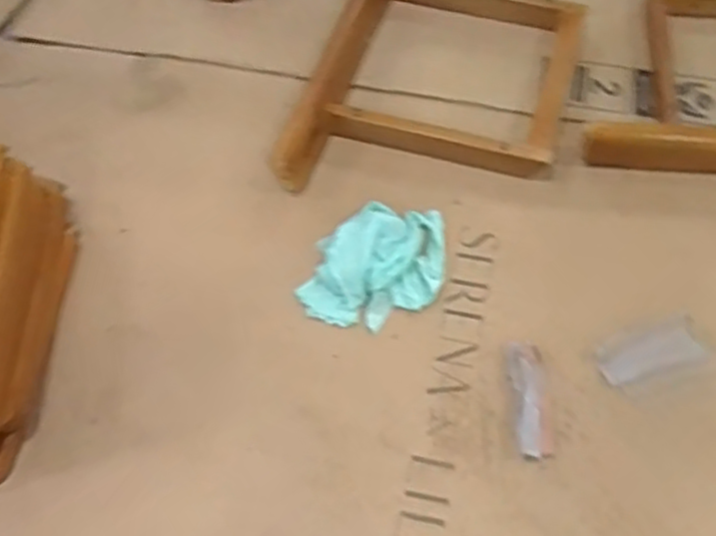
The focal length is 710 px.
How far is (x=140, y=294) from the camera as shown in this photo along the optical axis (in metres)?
0.878

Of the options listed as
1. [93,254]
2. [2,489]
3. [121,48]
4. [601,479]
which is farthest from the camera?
[121,48]

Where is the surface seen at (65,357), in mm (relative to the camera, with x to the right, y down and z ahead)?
(-324, 98, 850)

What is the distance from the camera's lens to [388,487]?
736 mm

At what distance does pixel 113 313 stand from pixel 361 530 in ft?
1.256

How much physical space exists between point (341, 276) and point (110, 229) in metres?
0.306

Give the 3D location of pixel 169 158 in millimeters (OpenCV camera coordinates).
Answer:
(-245, -146, 960)

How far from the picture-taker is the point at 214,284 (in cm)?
87.1

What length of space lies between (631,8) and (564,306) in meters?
0.505

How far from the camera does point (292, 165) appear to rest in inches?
34.29

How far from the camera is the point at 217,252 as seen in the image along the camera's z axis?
891 mm

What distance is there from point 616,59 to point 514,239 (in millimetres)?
332

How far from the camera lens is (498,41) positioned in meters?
1.013

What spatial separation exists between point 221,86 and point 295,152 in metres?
0.204

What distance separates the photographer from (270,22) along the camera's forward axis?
1.105m

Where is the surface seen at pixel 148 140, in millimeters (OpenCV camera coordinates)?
(-278, -173, 982)

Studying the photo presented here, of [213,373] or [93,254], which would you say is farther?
[93,254]

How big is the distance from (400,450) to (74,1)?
2.858 feet

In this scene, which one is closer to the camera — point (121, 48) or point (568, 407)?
point (568, 407)

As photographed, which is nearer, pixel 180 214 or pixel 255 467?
pixel 255 467

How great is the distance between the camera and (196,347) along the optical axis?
2.748 ft

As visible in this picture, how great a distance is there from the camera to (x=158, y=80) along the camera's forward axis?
40.21 inches

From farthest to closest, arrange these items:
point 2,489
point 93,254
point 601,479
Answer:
point 93,254
point 2,489
point 601,479
